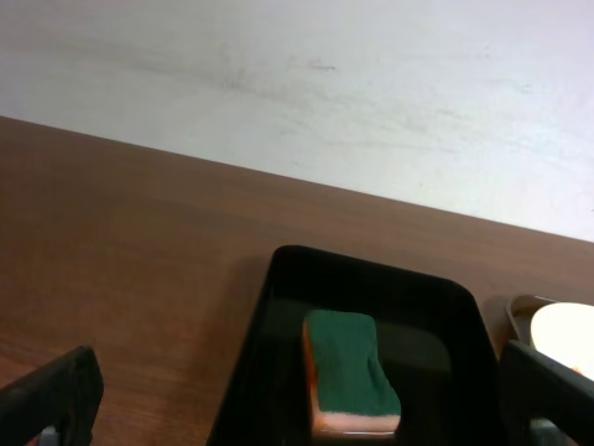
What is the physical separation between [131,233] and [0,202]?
0.150 m

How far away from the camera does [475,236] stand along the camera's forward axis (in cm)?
57.4

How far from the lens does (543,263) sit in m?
0.539

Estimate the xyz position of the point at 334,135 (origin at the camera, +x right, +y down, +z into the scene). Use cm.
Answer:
(5.7, -13.1, 60.7)

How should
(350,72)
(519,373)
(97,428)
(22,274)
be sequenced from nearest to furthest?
1. (519,373)
2. (97,428)
3. (22,274)
4. (350,72)

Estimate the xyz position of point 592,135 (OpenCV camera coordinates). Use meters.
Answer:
(0.414, -0.122, 0.553)

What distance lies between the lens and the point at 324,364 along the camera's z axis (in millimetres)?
283

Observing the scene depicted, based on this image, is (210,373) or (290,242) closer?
(210,373)

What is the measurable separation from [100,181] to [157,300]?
0.242m

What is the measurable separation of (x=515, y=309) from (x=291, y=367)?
10.72 inches

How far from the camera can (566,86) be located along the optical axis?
530 millimetres

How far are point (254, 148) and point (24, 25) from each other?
0.381 meters

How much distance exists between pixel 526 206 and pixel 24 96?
0.813m

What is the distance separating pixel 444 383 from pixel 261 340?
154 mm

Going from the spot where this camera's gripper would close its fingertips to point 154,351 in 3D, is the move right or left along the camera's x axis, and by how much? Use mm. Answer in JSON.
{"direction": "left", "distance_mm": 108}

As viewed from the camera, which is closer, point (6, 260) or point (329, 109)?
point (6, 260)

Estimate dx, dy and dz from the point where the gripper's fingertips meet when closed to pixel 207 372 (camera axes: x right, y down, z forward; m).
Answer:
(-0.066, 0.076, 0.200)

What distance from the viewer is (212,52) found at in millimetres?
577

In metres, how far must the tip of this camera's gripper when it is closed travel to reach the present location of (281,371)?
0.227

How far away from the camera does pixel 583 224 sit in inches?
24.20

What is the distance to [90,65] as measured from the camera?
607 mm

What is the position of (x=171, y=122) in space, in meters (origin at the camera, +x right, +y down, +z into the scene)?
(-0.197, -0.158, 0.632)

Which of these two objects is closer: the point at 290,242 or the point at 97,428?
the point at 97,428

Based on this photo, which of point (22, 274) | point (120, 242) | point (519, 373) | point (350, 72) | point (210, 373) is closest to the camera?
point (519, 373)

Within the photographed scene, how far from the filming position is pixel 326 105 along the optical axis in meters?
0.588

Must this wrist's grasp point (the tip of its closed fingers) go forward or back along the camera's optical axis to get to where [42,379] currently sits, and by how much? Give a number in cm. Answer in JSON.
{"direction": "back", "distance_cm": 2.0}

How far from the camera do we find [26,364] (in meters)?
0.274
